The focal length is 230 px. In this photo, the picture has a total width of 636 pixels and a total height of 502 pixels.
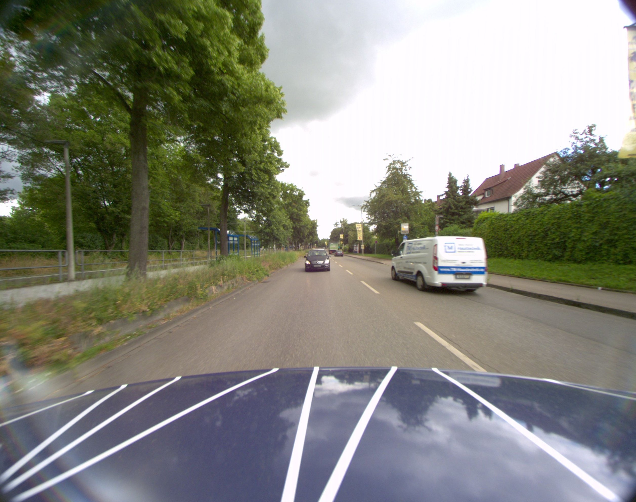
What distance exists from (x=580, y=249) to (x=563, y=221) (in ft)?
5.62

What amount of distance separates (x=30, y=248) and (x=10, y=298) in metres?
16.9

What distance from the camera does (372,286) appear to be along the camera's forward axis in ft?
31.9

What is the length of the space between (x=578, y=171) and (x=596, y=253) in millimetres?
5236

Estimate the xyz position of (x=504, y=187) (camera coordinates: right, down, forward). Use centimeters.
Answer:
(2415, -824, 2999)

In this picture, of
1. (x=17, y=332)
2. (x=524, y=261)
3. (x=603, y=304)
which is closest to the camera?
(x=17, y=332)

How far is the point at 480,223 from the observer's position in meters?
18.0

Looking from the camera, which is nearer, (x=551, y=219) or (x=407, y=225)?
(x=551, y=219)

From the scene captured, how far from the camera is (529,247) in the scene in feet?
41.5

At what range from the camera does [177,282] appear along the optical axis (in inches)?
242

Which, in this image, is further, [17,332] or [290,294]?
[290,294]

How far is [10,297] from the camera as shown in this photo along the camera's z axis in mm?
5163

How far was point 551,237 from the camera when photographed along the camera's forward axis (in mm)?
11418

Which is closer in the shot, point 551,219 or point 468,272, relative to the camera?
point 468,272

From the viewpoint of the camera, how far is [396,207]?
30.0 meters

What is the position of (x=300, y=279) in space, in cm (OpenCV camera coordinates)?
(-98, 159, 1276)

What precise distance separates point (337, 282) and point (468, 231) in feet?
63.9

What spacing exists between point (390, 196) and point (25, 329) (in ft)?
93.8

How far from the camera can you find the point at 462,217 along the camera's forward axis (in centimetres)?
2575

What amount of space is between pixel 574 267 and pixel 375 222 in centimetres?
2170

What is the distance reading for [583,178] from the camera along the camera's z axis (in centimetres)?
1328

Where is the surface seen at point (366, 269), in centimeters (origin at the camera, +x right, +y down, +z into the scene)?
(384, 146, 1825)

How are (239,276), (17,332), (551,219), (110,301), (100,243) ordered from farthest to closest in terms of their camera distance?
(100,243) → (551,219) → (239,276) → (110,301) → (17,332)
